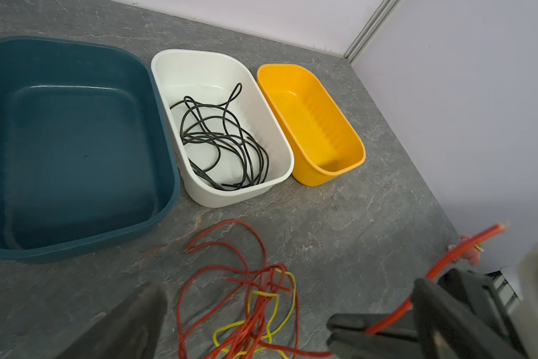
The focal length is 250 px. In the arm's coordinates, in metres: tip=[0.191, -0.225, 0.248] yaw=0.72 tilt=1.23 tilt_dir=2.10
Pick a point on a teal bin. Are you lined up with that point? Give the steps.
Teal bin: at (64, 149)
Where the gripper would land if lowered straight down: (167, 354)
Gap right in the image ≈ -0.170 m
Gap up in the image ≈ 0.179 m
Image right, in the arm's axes = (cos(yaw), sin(yaw)) = (cos(0.72), sin(0.72)) = (0.752, 0.659)
Image up, in the arm's axes = (-sin(yaw), cos(yaw)) = (-0.659, 0.752)
Move = gap right × image right + gap up × image up = -0.170 × (0.752, 0.659) + 0.179 × (-0.659, 0.752) = (-0.246, 0.023) m
Target = tip + move = (0.191, -0.225) + (-0.246, 0.023) = (-0.055, -0.202) m
Distance to move = √((-0.246)² + 0.023²) = 0.247 m
Lined up (within 0.02 m)? 0.247 ≥ 0.02, so no
